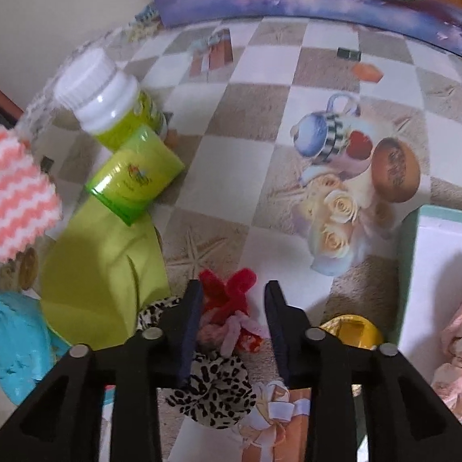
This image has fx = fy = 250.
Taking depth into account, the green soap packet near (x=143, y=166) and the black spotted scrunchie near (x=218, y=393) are 15.1 cm apart.
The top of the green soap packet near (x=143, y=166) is 4.5 cm above the table.
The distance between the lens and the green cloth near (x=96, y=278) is 18.5 cm.
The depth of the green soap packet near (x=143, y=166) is 16.6 cm.
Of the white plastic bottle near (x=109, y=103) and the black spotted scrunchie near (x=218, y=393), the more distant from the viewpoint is the white plastic bottle.
